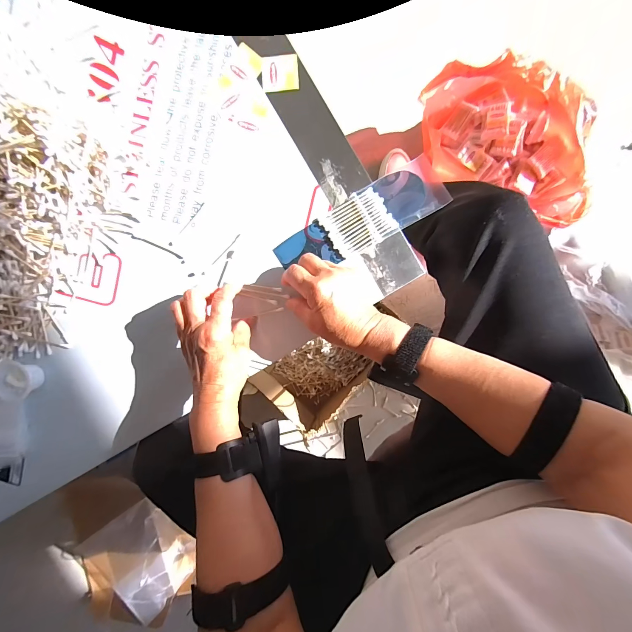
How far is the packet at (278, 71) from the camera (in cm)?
35.8
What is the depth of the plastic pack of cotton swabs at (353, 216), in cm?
36.1
